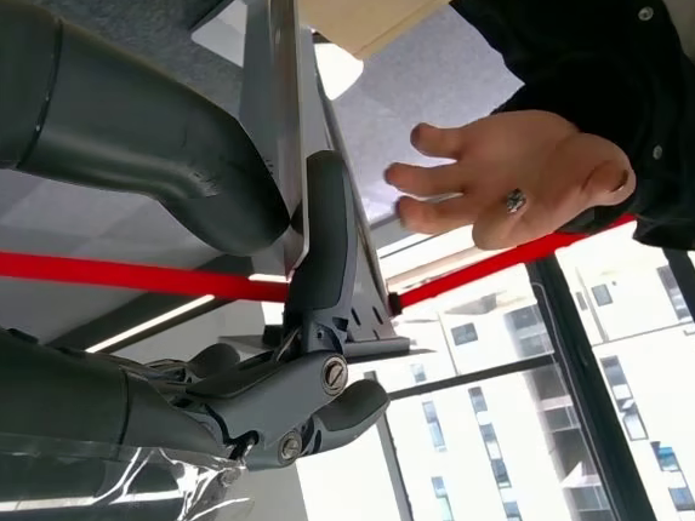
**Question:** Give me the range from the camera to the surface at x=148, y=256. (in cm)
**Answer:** 305.0cm

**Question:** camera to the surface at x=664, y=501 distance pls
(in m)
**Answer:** 2.888m

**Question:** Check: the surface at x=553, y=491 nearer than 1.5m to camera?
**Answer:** No

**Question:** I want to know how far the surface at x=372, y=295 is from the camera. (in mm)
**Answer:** 1342mm

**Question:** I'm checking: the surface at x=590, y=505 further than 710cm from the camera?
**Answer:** No

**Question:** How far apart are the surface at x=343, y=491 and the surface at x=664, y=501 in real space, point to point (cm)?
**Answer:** 170.2cm

